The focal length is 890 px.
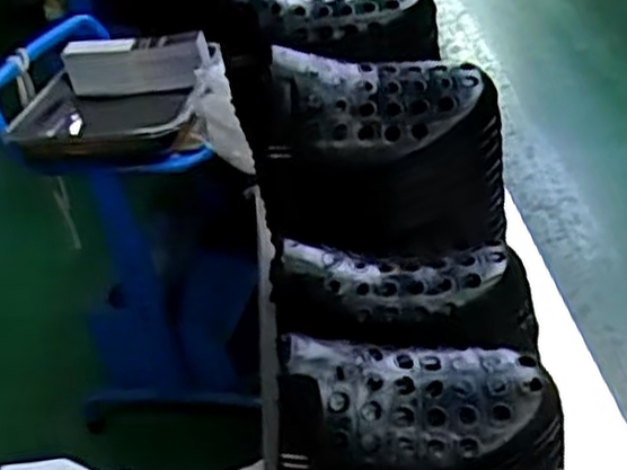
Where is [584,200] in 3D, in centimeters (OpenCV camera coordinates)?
(25.8, -3.3, 82.4)

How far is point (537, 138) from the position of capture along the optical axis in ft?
3.077

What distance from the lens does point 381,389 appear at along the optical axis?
448 mm

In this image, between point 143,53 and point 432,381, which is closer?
point 432,381

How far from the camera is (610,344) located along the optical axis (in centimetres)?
64.9

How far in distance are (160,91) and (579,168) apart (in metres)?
0.848

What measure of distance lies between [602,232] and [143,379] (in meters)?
1.014

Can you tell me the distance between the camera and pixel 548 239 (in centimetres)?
77.9

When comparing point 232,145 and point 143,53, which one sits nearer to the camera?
point 232,145

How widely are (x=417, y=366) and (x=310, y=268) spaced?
82 mm

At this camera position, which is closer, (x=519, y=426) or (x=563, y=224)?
(x=519, y=426)

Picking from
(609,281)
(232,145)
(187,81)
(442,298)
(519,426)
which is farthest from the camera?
(187,81)

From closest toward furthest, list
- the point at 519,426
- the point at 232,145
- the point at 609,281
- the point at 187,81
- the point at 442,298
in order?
the point at 519,426
the point at 442,298
the point at 609,281
the point at 232,145
the point at 187,81

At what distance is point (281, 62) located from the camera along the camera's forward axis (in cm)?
55.4

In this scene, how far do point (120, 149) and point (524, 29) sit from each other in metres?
0.597

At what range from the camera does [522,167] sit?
0.876 metres

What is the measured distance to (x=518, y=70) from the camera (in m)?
1.121

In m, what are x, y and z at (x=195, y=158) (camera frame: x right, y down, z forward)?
(-0.167, -0.109, 1.301)

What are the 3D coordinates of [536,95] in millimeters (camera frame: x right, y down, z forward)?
(269, -169, 1056)

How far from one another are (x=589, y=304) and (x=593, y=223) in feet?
0.395

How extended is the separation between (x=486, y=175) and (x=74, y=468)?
1.751ft

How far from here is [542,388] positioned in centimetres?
44.7

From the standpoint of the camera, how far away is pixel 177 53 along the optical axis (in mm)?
1446
